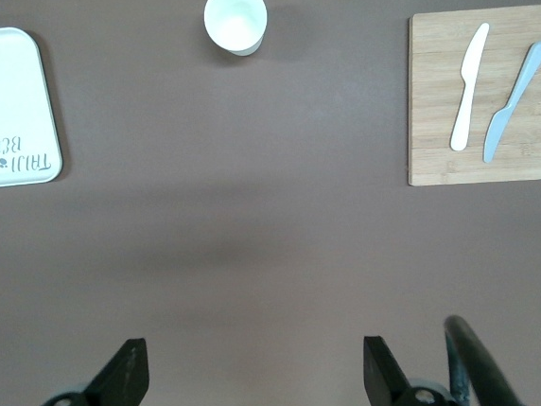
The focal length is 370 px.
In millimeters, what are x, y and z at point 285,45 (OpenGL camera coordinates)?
(21, 224, -525)

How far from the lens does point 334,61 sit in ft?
1.723

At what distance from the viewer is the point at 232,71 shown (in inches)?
21.01

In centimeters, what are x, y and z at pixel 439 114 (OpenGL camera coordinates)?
(24.5, 12.8, -52.4)

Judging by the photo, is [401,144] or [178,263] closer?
[401,144]

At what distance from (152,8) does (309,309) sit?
511 millimetres

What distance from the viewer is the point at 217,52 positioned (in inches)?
20.87

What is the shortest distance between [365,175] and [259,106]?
0.621 feet

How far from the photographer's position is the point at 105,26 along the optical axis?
1.737 feet

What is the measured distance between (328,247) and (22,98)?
0.513 metres

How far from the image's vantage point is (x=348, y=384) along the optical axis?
620 mm

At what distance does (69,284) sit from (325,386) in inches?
18.29

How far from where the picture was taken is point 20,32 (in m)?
0.529

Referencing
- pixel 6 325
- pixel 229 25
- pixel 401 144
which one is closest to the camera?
pixel 229 25

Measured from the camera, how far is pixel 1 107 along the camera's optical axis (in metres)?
0.553

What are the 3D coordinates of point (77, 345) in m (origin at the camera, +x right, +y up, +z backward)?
(-0.331, -0.245, -0.625)

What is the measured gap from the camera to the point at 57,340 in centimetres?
62.5

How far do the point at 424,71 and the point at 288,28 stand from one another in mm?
201

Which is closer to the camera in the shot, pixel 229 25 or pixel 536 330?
pixel 229 25

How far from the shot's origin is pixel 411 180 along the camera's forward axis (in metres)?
0.545

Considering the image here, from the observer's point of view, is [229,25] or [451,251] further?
[451,251]

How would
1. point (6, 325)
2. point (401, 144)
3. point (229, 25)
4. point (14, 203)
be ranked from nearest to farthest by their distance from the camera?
1. point (229, 25)
2. point (401, 144)
3. point (14, 203)
4. point (6, 325)

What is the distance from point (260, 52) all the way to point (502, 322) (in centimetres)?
57.6
